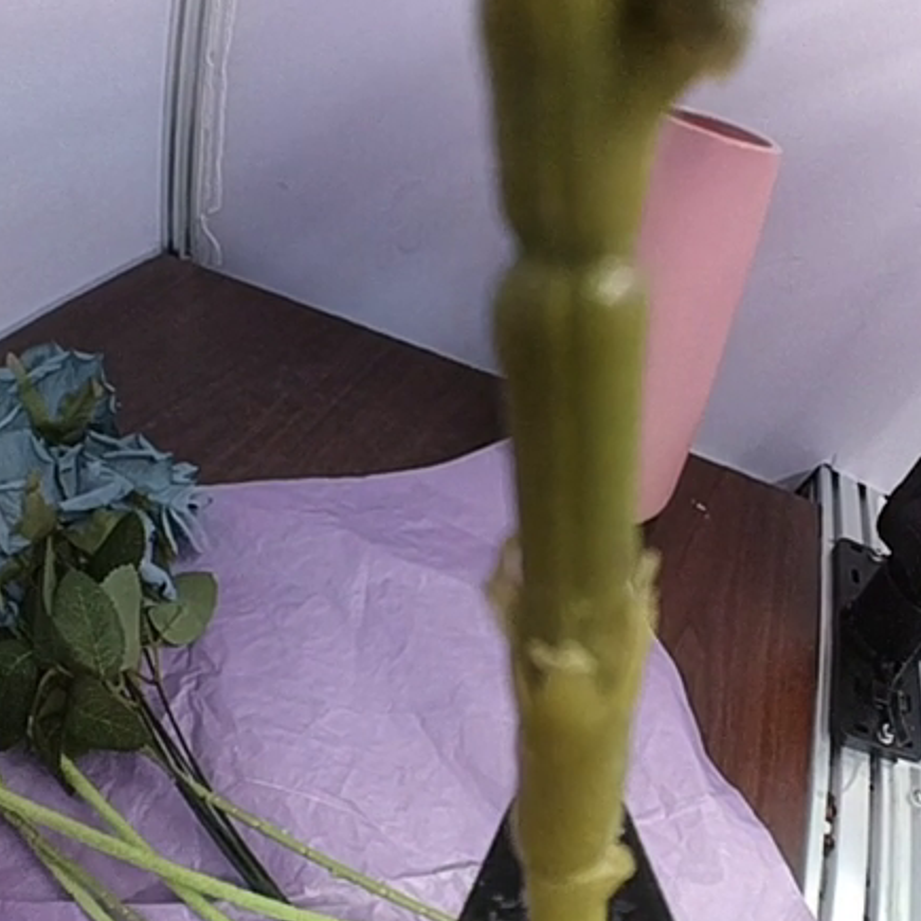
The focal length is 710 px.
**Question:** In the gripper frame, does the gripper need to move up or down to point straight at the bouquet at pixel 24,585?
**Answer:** Move down.

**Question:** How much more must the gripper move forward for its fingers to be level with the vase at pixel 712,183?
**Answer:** I'd say 32.2 cm.

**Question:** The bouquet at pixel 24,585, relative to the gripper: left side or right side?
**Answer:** For the bouquet at pixel 24,585, it's left.

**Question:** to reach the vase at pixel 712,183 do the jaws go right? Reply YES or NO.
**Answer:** YES

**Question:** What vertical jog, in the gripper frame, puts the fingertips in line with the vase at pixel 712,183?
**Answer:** Move the gripper 7.3 cm up.

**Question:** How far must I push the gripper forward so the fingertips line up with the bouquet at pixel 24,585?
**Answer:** 15.7 cm from the fingertips.

